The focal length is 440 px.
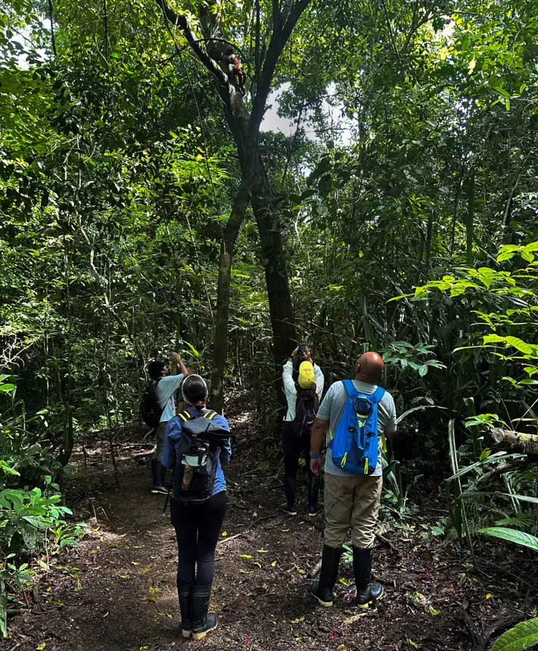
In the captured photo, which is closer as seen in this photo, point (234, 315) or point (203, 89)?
point (203, 89)

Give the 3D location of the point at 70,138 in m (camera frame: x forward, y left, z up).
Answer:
(5.20, 2.34, 2.21)

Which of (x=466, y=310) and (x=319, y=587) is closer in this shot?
(x=319, y=587)

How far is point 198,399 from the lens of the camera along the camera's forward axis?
123 inches

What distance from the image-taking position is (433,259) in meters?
5.62

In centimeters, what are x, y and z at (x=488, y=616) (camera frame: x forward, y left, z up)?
(296, -148, -196)

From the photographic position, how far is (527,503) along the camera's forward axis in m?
3.94

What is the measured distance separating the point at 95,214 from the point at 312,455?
4319 millimetres

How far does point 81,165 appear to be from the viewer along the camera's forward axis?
4.82 meters

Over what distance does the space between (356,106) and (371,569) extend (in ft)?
21.8

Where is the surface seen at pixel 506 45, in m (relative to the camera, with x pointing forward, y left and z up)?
(5.14, -2.78, 3.27)

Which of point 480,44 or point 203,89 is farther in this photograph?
point 203,89

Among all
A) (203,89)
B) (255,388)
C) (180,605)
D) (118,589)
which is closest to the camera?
(180,605)

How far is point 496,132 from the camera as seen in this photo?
16.4 feet

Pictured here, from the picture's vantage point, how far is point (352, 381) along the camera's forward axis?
340 centimetres

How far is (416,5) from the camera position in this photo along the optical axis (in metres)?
7.30

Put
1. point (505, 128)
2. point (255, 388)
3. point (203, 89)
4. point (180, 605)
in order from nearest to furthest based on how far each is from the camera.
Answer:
point (180, 605) < point (505, 128) < point (203, 89) < point (255, 388)

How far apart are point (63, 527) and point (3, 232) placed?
10.3ft

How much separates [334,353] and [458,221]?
255 centimetres

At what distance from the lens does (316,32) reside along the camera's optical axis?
8.17 metres

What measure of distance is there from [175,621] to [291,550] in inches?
53.6

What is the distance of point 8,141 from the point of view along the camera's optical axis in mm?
6277

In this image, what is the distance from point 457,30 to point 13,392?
8782mm
